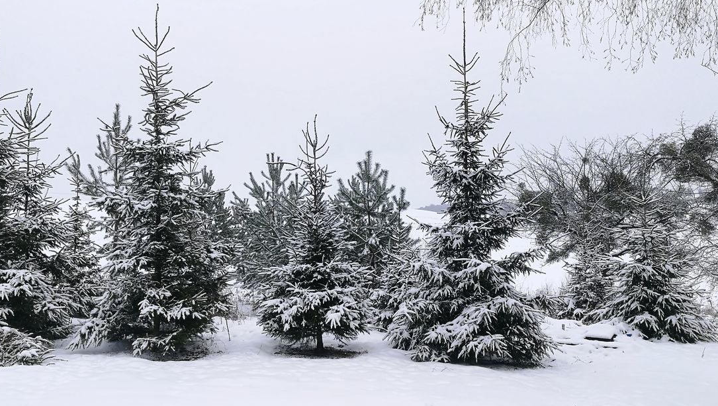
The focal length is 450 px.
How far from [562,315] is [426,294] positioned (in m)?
10.1

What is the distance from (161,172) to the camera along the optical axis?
8845mm

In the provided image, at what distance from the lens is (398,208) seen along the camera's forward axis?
14.7m

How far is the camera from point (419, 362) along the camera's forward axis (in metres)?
8.72

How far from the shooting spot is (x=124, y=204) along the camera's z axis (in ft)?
27.4

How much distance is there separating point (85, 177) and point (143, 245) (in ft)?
29.0

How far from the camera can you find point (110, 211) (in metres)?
8.44

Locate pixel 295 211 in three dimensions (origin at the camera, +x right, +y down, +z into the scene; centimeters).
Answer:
(-151, 20, 1052)

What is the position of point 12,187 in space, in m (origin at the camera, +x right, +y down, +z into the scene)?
(-7.15, -0.31, 8.85)

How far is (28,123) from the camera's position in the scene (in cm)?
921

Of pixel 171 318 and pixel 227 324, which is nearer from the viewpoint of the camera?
pixel 171 318

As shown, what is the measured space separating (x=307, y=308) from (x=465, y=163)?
14.4 ft

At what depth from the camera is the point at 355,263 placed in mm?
10229

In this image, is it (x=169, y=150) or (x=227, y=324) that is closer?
(x=169, y=150)

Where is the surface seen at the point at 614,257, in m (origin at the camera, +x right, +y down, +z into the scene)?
(7.31, 1.55, 13.35)

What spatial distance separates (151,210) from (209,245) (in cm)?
132

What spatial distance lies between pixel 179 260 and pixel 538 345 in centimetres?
719

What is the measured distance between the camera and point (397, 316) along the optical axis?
9.18 m

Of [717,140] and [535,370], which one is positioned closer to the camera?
[535,370]

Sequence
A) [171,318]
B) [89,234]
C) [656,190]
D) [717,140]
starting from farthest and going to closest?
1. [656,190]
2. [717,140]
3. [89,234]
4. [171,318]

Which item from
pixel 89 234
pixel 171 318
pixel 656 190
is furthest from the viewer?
pixel 656 190

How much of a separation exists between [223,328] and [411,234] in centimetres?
1403

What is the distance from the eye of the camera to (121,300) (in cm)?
855
